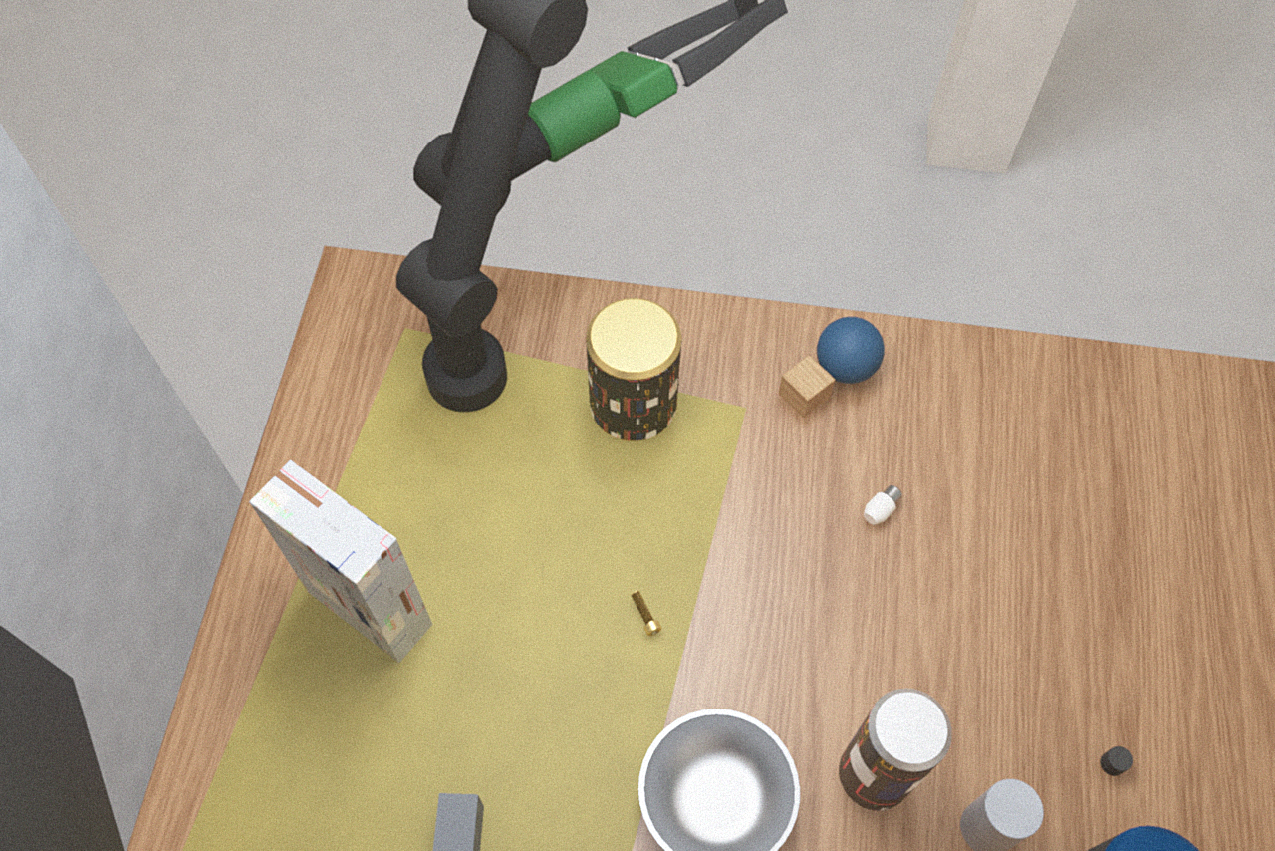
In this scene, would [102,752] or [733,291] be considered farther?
[733,291]

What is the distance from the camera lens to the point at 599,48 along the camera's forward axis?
2.18m

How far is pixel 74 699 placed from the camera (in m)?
0.82

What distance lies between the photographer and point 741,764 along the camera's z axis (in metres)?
0.89

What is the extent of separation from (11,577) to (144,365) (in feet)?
0.98

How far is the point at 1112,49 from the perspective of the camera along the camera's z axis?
2182mm

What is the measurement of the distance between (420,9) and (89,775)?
174.0cm

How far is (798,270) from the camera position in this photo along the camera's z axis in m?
1.95

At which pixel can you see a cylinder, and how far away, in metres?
(1002, 816), 0.810 metres

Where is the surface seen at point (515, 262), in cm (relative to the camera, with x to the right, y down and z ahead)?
(-19.5, -26.0, 195.4)

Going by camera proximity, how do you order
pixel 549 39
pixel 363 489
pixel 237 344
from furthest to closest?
1. pixel 237 344
2. pixel 363 489
3. pixel 549 39

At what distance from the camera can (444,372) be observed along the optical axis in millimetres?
1008

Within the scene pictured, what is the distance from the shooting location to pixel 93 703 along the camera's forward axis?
1.34 meters

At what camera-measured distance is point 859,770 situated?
2.707ft

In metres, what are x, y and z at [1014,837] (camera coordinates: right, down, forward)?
(0.248, 0.271, 0.804)

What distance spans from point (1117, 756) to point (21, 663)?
74.1cm

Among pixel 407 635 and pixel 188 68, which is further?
pixel 188 68

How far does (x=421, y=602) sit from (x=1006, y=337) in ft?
1.81

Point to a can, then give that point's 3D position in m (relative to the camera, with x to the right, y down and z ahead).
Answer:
(894,748), at (0.162, 0.203, 0.767)
